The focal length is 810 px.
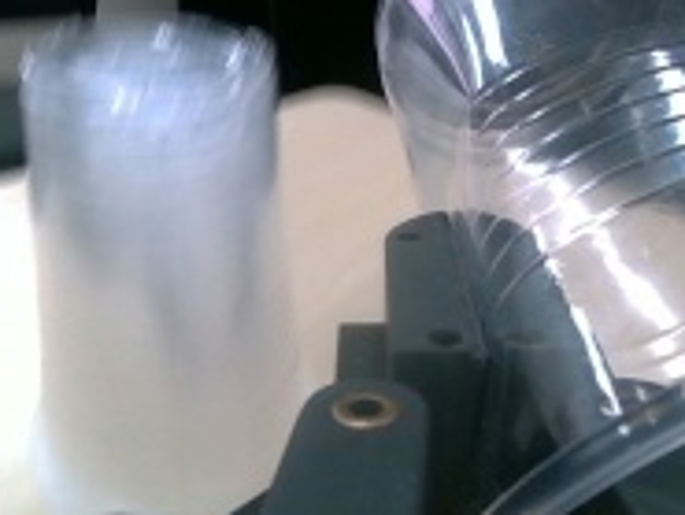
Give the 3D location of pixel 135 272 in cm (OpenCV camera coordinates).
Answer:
(-4.2, 0.3, 16.7)

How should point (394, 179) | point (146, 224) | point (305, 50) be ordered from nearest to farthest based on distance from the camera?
point (146, 224)
point (394, 179)
point (305, 50)

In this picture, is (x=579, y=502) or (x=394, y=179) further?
(x=394, y=179)

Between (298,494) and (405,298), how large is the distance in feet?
0.106

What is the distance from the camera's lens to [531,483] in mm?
70

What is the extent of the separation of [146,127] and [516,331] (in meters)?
0.096

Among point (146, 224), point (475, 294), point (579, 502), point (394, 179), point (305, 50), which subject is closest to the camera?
point (579, 502)

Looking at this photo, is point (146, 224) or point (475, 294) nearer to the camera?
point (475, 294)

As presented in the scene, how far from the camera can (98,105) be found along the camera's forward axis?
0.154m

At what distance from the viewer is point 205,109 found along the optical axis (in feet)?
0.516

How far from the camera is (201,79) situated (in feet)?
0.531

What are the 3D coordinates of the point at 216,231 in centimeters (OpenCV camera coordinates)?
(-2.6, -0.6, 17.0)

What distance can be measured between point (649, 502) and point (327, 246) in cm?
41.5

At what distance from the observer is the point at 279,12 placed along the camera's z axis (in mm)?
1482

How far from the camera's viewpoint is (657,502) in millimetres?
61

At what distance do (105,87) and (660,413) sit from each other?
0.123 meters

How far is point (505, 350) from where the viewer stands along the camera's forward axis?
8.2 cm

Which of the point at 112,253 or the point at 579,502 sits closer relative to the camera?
the point at 579,502

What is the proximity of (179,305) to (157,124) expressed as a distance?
4.1cm

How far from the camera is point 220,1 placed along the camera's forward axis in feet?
5.080

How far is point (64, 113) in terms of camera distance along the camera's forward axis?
15.6 cm

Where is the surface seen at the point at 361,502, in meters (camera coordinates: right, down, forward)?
(0.001, 0.018, 0.061)

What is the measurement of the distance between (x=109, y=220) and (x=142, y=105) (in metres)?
0.025
